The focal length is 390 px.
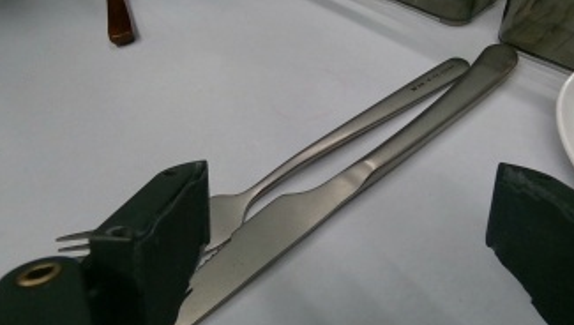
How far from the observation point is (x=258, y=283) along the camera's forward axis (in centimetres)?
13.6

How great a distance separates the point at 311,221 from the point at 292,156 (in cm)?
3.6

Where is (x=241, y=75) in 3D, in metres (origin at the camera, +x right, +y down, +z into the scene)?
(-0.025, -0.049, 0.214)

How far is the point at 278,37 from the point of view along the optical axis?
232mm

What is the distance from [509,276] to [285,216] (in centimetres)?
8.0

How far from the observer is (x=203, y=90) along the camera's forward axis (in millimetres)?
210

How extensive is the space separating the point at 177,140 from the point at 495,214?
14.6 centimetres

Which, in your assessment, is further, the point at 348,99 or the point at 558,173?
the point at 348,99

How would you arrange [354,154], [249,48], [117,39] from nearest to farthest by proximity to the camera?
[354,154], [249,48], [117,39]

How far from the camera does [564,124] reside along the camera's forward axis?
141mm

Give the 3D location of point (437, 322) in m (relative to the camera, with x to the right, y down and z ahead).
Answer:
(0.047, 0.050, 0.117)

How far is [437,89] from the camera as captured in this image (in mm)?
179

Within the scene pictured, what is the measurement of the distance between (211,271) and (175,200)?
2.66 inches

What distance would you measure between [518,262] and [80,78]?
0.247 m

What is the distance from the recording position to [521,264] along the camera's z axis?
0.079 m

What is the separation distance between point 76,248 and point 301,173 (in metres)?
0.087

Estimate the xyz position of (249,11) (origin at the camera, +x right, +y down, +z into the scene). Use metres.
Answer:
(-0.025, -0.102, 0.258)

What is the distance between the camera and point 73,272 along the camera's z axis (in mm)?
65

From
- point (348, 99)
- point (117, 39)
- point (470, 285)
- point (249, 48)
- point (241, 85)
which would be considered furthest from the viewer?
point (117, 39)

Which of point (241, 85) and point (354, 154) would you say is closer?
point (354, 154)

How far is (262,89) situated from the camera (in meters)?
0.203

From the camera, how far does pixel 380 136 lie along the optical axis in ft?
0.552

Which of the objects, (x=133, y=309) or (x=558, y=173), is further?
(x=558, y=173)
